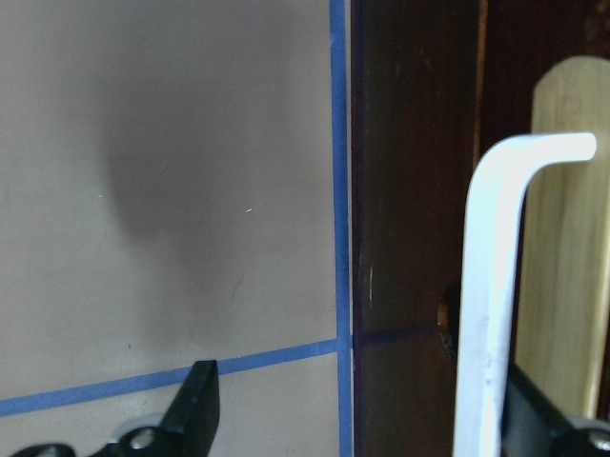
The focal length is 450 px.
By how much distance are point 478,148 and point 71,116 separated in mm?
200

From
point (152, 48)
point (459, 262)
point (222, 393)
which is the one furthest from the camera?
point (222, 393)

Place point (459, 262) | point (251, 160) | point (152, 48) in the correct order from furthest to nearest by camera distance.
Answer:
point (251, 160) → point (152, 48) → point (459, 262)

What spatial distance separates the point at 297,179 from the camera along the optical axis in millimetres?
275

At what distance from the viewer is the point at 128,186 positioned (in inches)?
9.68

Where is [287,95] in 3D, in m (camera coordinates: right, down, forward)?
(-0.015, -0.078, 0.262)

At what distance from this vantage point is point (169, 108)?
0.800 feet

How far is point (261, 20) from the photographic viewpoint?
24.9 cm

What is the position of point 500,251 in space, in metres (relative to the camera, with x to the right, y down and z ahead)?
(0.050, 0.006, 0.118)

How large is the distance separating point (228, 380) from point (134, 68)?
0.641 feet

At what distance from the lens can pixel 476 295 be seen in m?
0.125

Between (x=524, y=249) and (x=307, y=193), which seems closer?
(x=524, y=249)

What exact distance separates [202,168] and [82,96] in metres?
0.070

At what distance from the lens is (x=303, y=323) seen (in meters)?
0.298

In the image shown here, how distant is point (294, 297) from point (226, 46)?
15.7cm

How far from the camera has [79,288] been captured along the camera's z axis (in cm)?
25.0

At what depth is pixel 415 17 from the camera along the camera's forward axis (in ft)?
0.677

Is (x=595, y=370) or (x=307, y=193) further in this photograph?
(x=307, y=193)

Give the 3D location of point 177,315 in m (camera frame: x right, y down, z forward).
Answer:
(-0.082, 0.053, 0.270)

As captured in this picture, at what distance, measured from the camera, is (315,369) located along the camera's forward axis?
0.307 meters

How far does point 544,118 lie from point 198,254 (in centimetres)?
19.8

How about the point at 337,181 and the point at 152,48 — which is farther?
the point at 337,181

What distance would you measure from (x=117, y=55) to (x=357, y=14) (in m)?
0.132
